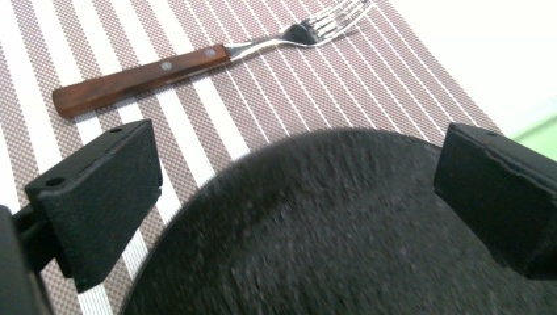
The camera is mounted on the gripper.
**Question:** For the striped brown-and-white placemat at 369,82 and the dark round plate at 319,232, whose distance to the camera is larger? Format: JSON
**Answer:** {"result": "striped brown-and-white placemat"}

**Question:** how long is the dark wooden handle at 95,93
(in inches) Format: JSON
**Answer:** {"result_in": 3.7}

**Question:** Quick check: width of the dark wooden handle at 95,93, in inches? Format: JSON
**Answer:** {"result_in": 0.5}

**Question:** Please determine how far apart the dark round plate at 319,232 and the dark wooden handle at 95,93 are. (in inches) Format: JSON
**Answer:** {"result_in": 5.4}

